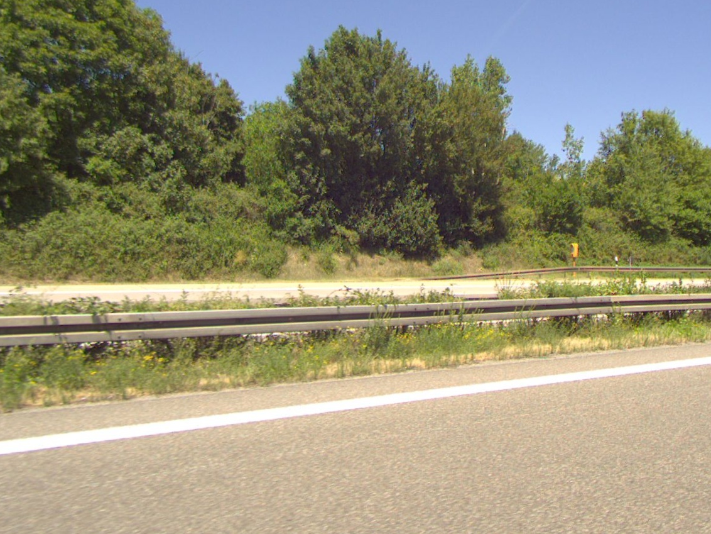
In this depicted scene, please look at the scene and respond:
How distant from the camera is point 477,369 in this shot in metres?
7.25

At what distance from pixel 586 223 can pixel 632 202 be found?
4.23 m

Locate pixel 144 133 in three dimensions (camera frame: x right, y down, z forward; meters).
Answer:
(-10.98, -6.74, 32.66)

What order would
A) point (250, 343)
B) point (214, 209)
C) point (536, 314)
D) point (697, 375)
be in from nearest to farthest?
point (697, 375) → point (250, 343) → point (536, 314) → point (214, 209)

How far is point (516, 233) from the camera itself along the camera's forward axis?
1612 inches

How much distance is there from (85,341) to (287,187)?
27470 millimetres

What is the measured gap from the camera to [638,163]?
4803 centimetres

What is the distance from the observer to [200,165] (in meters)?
38.1

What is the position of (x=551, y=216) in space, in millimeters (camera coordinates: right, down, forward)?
(13710, -3432, 42580)

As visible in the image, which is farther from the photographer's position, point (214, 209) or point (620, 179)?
point (620, 179)

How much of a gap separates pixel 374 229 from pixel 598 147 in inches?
1015

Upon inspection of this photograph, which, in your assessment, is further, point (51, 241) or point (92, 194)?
point (92, 194)

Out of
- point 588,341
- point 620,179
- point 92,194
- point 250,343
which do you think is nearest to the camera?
point 250,343

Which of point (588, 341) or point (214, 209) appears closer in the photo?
point (588, 341)

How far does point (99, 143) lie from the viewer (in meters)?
30.0

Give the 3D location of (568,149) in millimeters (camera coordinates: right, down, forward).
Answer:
(17215, -9102, 48902)

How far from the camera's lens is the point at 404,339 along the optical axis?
8.64 meters

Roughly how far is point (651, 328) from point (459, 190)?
28.8m

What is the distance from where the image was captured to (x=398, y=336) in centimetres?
858

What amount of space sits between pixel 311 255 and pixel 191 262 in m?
6.46

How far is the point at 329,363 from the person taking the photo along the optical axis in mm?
7641

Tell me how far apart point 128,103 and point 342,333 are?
28722 millimetres

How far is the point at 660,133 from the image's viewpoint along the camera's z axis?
174 ft
